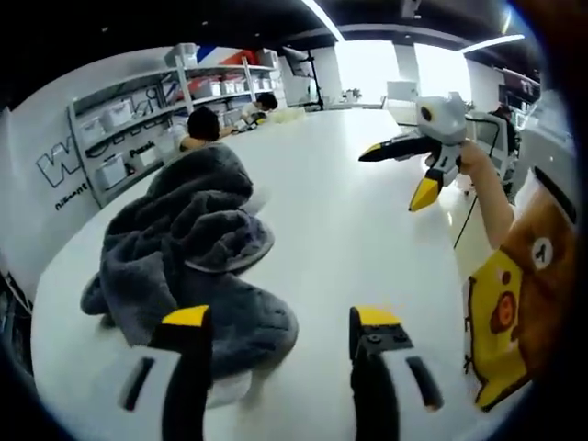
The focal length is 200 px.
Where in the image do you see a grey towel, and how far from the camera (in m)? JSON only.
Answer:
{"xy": [188, 248], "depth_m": 0.199}

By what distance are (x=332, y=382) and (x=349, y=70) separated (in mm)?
6130

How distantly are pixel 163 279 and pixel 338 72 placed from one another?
6.09m

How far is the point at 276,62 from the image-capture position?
3.88 m

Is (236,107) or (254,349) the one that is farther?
(236,107)

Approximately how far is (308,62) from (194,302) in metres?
2.63

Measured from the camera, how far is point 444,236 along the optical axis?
19.4 cm

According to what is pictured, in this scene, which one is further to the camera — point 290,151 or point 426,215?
point 290,151

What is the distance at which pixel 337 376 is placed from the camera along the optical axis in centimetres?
10.7

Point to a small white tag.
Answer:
(225,390)

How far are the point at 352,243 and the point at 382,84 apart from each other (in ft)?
19.48

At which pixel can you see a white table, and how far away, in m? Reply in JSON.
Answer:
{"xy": [340, 230], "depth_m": 0.246}

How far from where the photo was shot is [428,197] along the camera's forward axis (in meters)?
0.16

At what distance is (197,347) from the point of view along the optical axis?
0.06m

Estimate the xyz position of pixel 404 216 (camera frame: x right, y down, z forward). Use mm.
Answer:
(163, -8, 244)

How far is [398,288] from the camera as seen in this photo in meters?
0.16

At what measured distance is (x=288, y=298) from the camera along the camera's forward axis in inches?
6.93

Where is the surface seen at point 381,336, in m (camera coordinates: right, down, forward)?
(0.042, 0.053, 0.071)

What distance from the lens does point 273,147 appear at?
71.5 centimetres

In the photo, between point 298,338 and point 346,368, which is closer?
point 346,368
